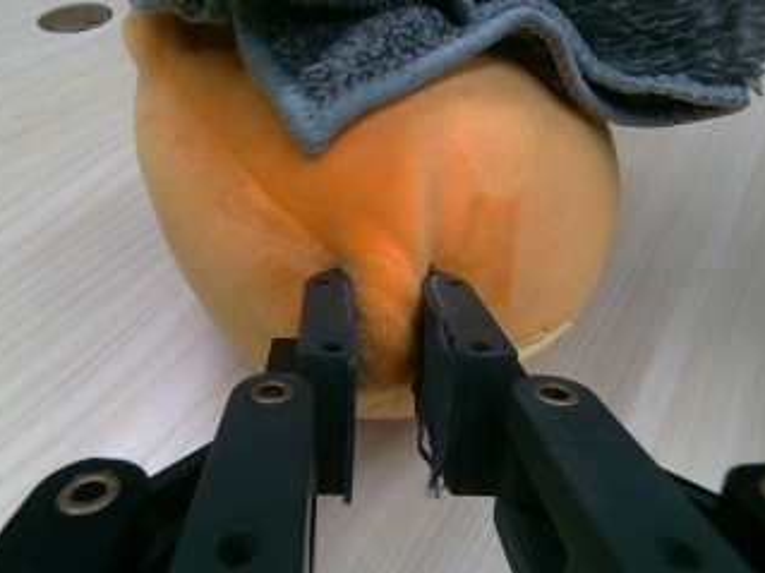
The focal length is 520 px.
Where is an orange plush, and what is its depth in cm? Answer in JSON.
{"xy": [464, 185], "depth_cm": 9.5}
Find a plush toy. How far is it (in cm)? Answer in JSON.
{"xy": [375, 140], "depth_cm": 11.0}
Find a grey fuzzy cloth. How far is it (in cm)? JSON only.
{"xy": [653, 63], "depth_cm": 12.3}
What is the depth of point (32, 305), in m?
0.19
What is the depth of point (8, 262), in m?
0.21
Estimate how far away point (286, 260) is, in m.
0.10
